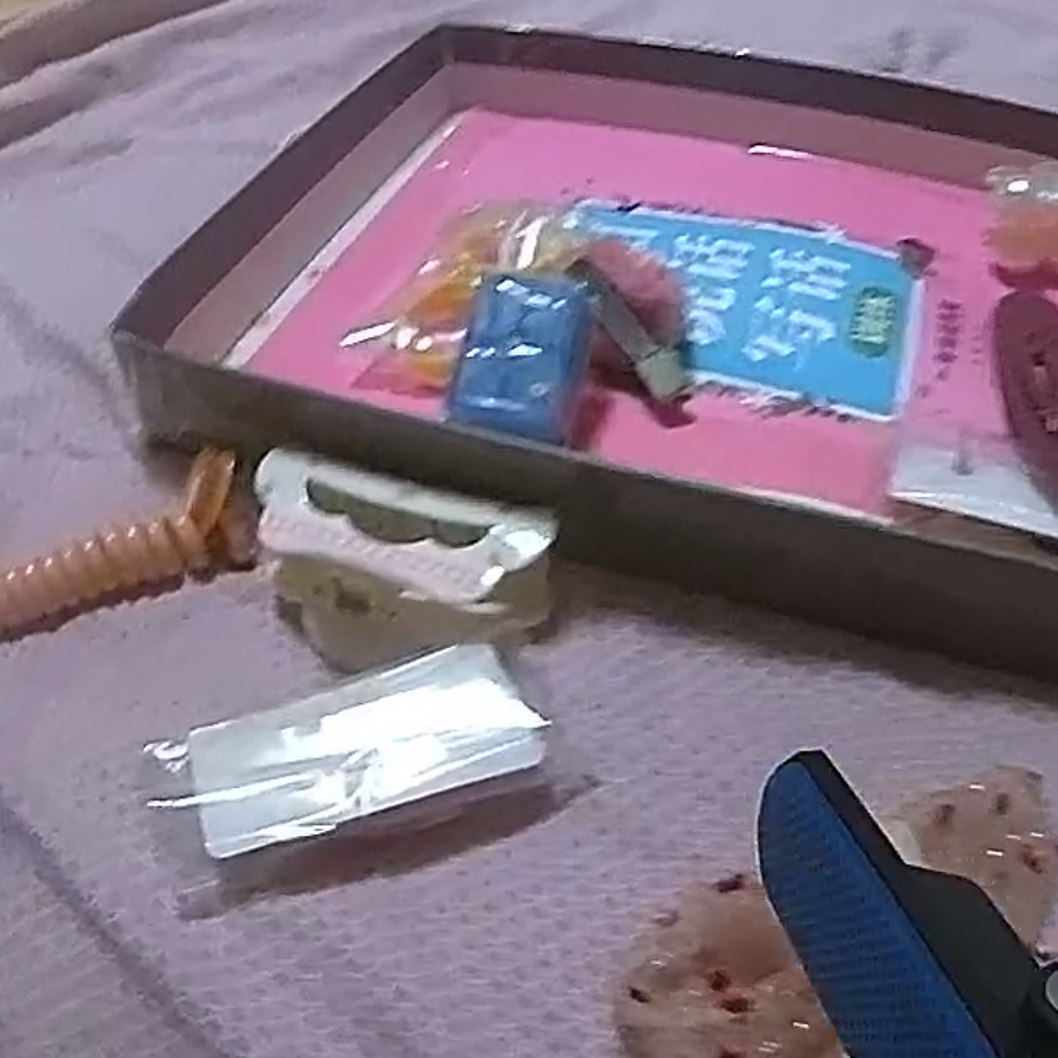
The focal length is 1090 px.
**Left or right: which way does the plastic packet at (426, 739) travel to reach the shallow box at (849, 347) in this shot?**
Right.

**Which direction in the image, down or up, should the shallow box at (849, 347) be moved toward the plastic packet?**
Down.

